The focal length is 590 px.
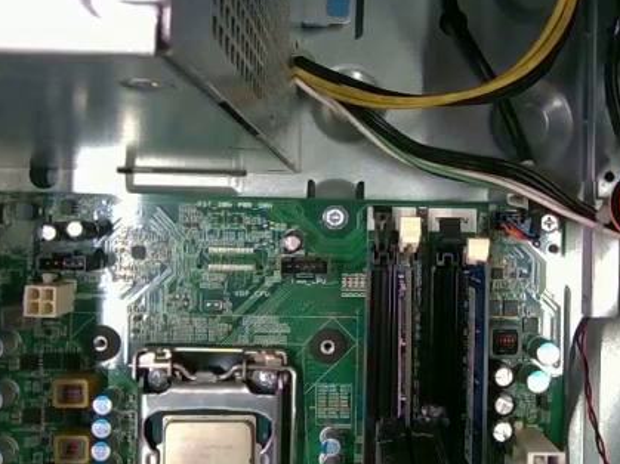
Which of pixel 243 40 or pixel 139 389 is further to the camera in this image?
pixel 139 389

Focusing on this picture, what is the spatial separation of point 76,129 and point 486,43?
0.483 ft

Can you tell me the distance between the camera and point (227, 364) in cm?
19.9

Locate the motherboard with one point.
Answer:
(241, 278)

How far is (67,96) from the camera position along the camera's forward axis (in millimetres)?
81

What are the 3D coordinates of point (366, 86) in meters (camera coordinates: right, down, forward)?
(0.017, -0.044, 0.177)

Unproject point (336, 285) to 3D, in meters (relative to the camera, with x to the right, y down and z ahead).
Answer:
(0.009, 0.018, 0.198)

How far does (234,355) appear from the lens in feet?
0.654

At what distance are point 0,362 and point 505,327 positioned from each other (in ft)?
0.547

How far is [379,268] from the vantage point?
19.3cm

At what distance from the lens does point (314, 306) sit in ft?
0.651

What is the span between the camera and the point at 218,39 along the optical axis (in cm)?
7.9

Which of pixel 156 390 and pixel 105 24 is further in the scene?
pixel 156 390

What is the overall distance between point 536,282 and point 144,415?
13.6 cm

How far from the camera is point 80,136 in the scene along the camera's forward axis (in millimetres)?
125

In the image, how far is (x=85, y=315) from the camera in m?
0.203

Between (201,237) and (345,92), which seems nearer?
(345,92)

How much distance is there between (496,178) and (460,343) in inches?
2.19

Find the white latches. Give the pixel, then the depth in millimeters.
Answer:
(407,229), 184 millimeters
